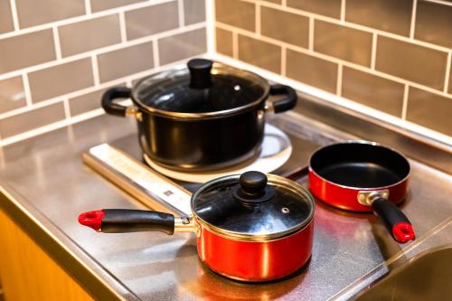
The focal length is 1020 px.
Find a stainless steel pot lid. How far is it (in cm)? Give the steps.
Position in the image: (201, 89)
Edges: (132, 93), (268, 86)
Apparent span = √((268 - 132)² + (93 - 86)²) = 136 px
True span ≈ 21.1 cm
Distance = focal length · true span / apparent span = 1020 · 21.1 / 136 = 158.2 cm
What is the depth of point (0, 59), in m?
1.65
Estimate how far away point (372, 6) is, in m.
1.62
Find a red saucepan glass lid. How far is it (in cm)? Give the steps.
Position in the image: (253, 205)
Edges: (192, 202), (313, 208)
Apparent span = √((313 - 192)² + (208 - 202)²) = 121 px
True span ≈ 16.3 cm
Distance = focal length · true span / apparent span = 1020 · 16.3 / 121 = 137.4 cm
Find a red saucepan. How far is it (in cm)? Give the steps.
Position in the image: (234, 224)
Edges: (79, 217), (312, 230)
Apparent span = √((312 - 79)² + (230 - 217)²) = 233 px
True span ≈ 31.2 cm
Distance = focal length · true span / apparent span = 1020 · 31.2 / 233 = 136.6 cm
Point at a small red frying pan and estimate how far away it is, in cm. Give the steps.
Position in the image: (363, 182)
Edges: (315, 152), (413, 230)
Apparent span = √((413 - 315)² + (230 - 152)²) = 125 px
True span ≈ 19.3 cm
Distance = focal length · true span / apparent span = 1020 · 19.3 / 125 = 157.5 cm
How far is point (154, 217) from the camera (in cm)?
138.8
